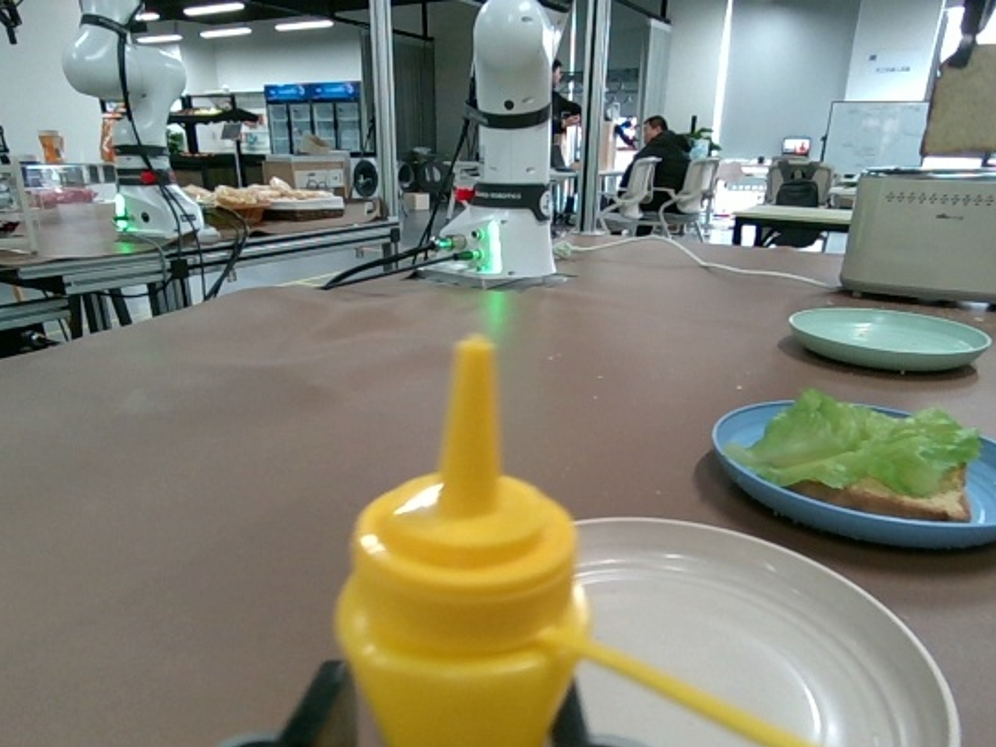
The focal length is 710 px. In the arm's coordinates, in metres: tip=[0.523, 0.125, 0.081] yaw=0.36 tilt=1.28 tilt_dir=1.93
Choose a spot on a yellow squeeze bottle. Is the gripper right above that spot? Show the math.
Yellow squeeze bottle: at (457, 626)
Spot straight below the gripper: below the picture
Error right in the picture ≈ 0.005 m
Error up in the picture ≈ -0.047 m, after correcting for the viewing angle (in raw pixels, the point is above the landing spot)
Picture right, in the arm's axes = (cos(yaw), sin(yaw)) = (cos(0.36), sin(0.36)) = (0.936, 0.352)
Picture up, in the arm's axes = (-sin(yaw), cos(yaw)) = (-0.352, 0.936)
Move = error right · picture right + error up · picture up = 0.005 · (0.936, 0.352) + (-0.047) · (-0.352, 0.936) = (0.021, -0.042) m
Goal = tip + move = (0.523, 0.125) + (0.021, -0.042) = (0.544, 0.083) m
Length of the move = √(0.021² + (-0.042)²) = 0.047 m
Lined up (within 0.02 m)? 0.047 ≥ 0.02, so no
